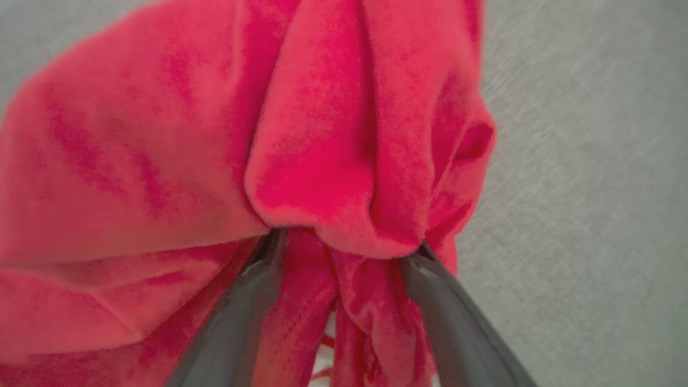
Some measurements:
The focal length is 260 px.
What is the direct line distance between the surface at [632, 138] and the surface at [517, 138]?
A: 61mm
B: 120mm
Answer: A
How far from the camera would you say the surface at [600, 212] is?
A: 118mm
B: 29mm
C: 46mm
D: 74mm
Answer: A
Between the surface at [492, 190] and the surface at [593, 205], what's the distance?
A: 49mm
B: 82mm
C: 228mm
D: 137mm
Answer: A
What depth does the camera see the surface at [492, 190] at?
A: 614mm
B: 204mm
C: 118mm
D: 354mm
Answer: C
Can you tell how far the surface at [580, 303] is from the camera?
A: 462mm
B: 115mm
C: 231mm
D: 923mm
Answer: B
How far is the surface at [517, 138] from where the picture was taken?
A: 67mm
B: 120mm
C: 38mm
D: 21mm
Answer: B
